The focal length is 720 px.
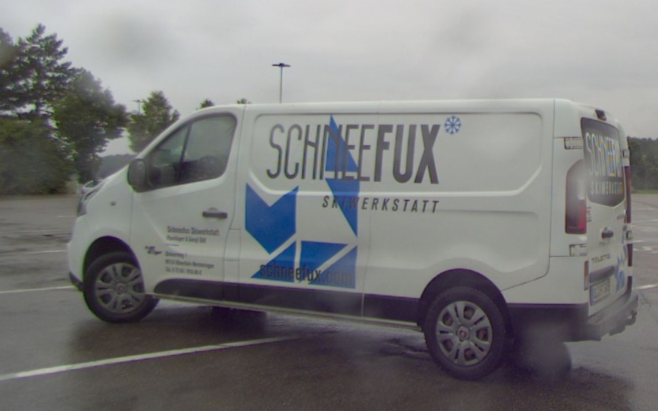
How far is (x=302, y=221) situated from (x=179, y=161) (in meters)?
1.48

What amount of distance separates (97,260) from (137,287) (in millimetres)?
640

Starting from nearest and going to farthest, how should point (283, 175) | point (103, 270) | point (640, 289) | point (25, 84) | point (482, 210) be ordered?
point (482, 210) < point (640, 289) < point (283, 175) < point (103, 270) < point (25, 84)

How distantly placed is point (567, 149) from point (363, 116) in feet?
5.46

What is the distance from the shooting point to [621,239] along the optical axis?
472 cm

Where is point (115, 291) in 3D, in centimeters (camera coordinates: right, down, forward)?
(-183, 72, 694)

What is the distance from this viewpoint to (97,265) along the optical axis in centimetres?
738

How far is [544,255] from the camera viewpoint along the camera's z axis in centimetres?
462

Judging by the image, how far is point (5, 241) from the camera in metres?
31.0

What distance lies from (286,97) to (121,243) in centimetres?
242

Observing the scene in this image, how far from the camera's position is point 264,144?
6.06m

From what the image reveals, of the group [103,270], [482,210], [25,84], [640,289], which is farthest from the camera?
[25,84]

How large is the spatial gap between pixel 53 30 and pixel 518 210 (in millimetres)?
59638

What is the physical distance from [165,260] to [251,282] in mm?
1082

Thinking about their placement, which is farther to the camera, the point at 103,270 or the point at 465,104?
the point at 103,270

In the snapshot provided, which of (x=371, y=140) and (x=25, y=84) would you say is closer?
(x=371, y=140)

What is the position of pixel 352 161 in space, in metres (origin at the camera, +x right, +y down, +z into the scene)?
(0.19, -0.33, 5.56)

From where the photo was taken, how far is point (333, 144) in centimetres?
566

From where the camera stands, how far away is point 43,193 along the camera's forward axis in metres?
32.7

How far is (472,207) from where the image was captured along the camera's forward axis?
4.92 metres

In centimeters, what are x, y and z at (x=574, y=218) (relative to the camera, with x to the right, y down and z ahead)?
(160, 9, 450)

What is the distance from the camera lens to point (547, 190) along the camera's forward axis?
4.61 m

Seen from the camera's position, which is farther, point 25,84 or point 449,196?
point 25,84
